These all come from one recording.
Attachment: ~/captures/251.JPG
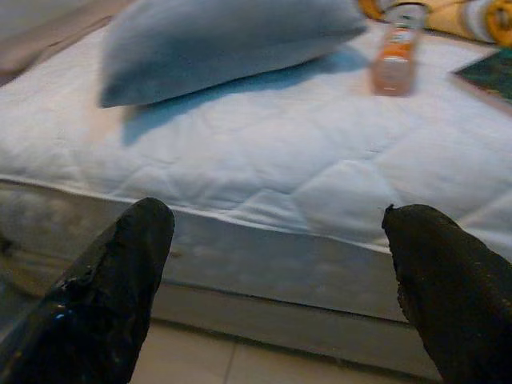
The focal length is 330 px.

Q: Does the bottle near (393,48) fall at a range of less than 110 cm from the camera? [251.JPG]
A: Yes.
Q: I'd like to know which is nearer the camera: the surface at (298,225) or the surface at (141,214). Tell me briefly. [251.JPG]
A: Going with the surface at (141,214).
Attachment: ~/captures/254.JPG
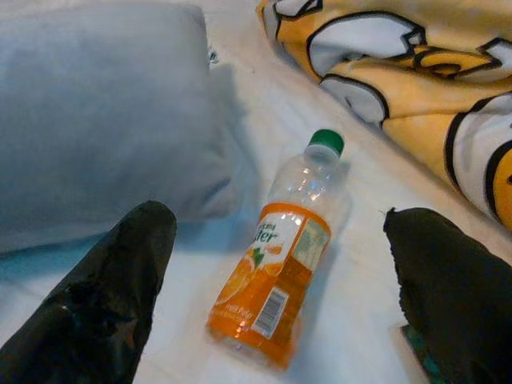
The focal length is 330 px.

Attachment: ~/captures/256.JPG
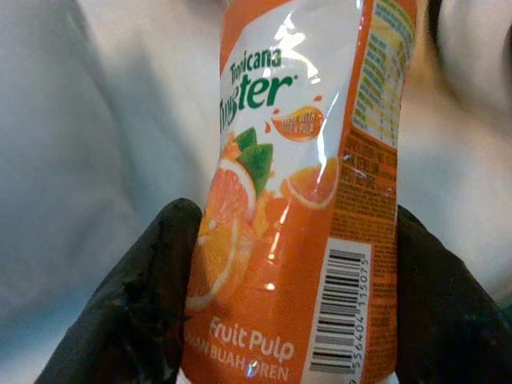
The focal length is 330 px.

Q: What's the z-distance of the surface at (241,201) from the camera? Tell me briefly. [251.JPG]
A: Somewhere near 42.8 cm.
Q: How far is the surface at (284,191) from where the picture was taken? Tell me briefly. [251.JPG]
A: Around 40.9 cm.
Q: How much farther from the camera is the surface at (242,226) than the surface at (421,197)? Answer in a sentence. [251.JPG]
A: That's about 7.9 cm.
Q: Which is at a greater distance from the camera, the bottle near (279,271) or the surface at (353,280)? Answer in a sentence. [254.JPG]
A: That's the surface at (353,280).
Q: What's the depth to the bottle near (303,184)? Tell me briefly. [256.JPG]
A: 6.7 cm, roughly.
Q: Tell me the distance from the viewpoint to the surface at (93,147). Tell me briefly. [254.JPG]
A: 18.4 cm from the camera.
